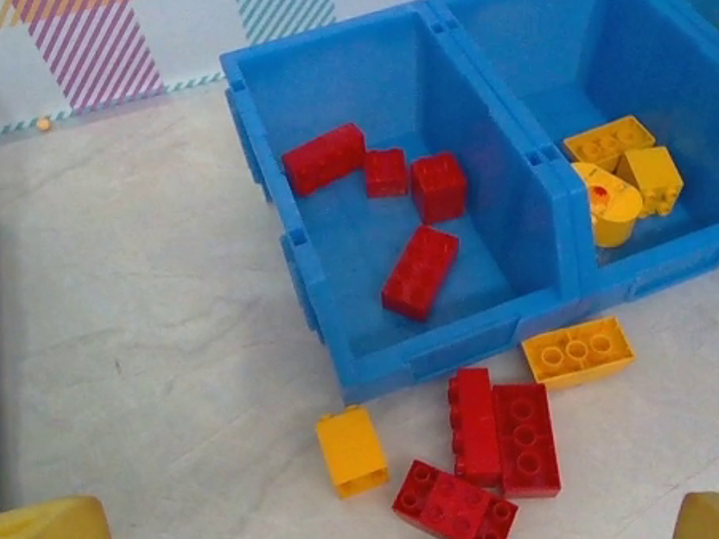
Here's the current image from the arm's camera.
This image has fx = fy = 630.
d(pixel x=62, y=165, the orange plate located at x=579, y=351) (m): 0.445
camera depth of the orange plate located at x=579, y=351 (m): 0.388
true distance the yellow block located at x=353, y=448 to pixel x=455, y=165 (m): 0.216
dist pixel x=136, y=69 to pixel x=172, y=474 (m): 0.385
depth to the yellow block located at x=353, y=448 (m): 0.350
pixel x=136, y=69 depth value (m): 0.592
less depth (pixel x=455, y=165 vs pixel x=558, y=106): pixel x=455, y=165
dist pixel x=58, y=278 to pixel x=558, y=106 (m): 0.427
